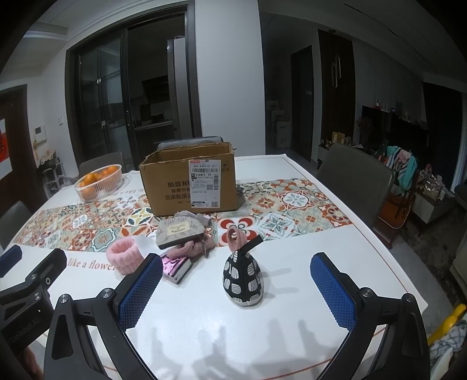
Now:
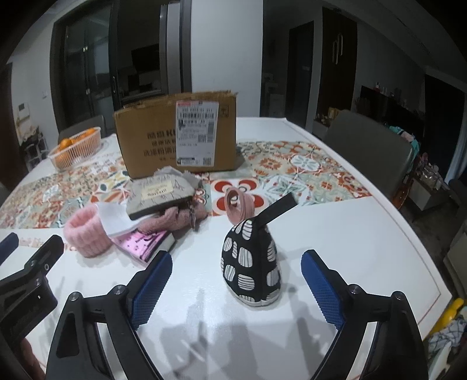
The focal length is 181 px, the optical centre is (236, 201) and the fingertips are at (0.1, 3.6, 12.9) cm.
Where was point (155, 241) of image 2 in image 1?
[178, 263]
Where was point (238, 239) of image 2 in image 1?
[231, 261]
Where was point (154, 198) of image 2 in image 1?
[176, 234]
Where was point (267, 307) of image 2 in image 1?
[252, 307]
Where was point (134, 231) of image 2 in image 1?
[163, 257]
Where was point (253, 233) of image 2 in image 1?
[238, 258]
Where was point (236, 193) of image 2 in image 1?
[234, 230]
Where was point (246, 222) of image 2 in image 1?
[235, 251]
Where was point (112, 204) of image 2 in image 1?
[142, 236]
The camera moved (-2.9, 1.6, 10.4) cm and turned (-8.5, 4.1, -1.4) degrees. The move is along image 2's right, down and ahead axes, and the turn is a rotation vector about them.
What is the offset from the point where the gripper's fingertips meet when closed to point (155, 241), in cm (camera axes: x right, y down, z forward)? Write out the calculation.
Same point in image 1: (178, 263)
Lens distortion: too large to triangulate
Estimated depth ≈ 19.3 cm
Right of the camera ≈ -9.5 cm
Down from the camera ≈ 4.6 cm
Offset = (right, down, depth) - fingertips = (-9.5, 4.6, 19.3) - (0.1, 3.6, 12.9) = (-9.6, 1.0, 6.4) cm
Would the fingertips close on that exact spot? no
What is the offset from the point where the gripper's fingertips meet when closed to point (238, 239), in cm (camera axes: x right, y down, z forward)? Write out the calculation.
Same point in image 1: (231, 261)
Lens distortion: small
Without the rotation = (231, 261) rotated by (8.5, -4.1, 1.4) degrees = (217, 232)
Shift in x = 217 - 238 = -21 px
Pixels from centre = 217 - 236 = -19 px
Depth = (focal length × move right - pixels from centre × move ahead) / shift = (181 × (-2.9) - (-19) × 10.4) / (-21) = (-524.9 - (-197.6)) / (-21) = -327.3 / (-21) = 15.6 cm
Right of the camera = (x - centre x) × depth / focal length = (238 - 236) × 15.6 / 181 = 0.2 cm
Down from the camera = (y - centre y) × depth / focal length = (239 - 201) × 15.6 / 181 = 3.3 cm
Offset = (right, down, depth) - fingertips = (0.2, 3.3, 15.6) - (0.1, 3.6, 12.9) = (0.1, -0.3, 2.7) cm
Would the fingertips close on that exact spot? no
